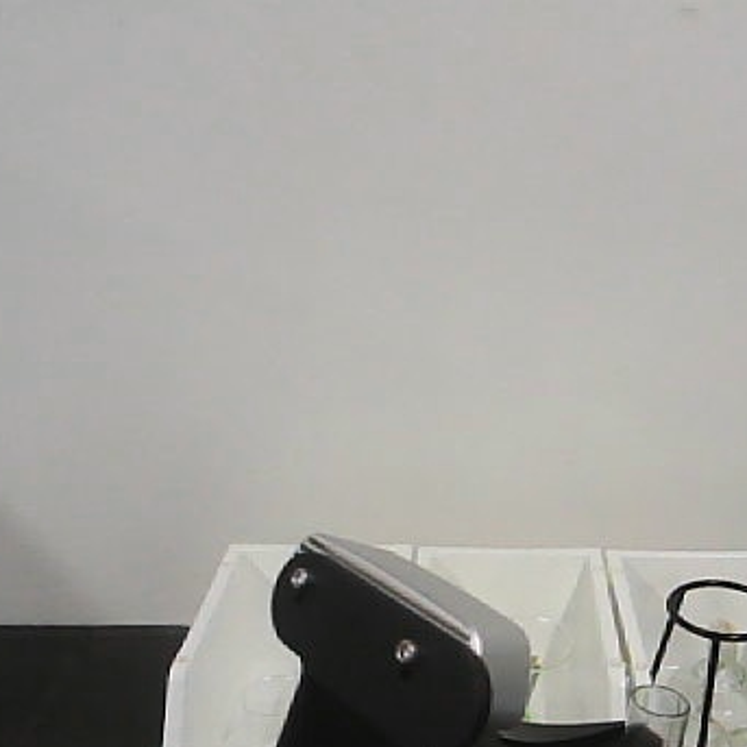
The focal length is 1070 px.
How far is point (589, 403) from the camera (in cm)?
91.1
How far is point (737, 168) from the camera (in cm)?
83.3
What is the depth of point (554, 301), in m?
0.876
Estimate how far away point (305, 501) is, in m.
0.945
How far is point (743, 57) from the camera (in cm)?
79.9
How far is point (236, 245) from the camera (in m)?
0.858
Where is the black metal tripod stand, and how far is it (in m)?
(674, 613), 0.899 m
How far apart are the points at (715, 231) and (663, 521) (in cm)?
25.3
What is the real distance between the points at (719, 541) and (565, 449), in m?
0.163
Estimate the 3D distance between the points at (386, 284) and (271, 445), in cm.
17.2
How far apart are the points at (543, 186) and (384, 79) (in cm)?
14.4
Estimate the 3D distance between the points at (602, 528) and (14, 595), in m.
0.548
